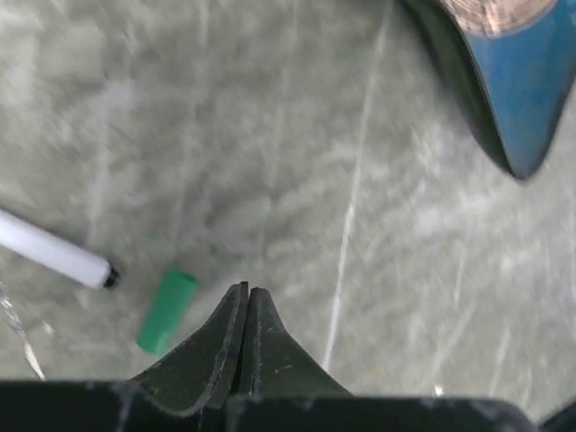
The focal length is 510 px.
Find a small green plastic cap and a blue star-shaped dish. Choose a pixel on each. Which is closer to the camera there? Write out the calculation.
Small green plastic cap: pixel (177, 287), depth ≈ 18.5 cm
Blue star-shaped dish: pixel (511, 36), depth ≈ 21.8 cm
Compare the depths: 18.5 < 21.8
Closer to the camera: small green plastic cap
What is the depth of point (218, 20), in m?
0.173
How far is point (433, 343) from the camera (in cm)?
26.5
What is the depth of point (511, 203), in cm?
26.7
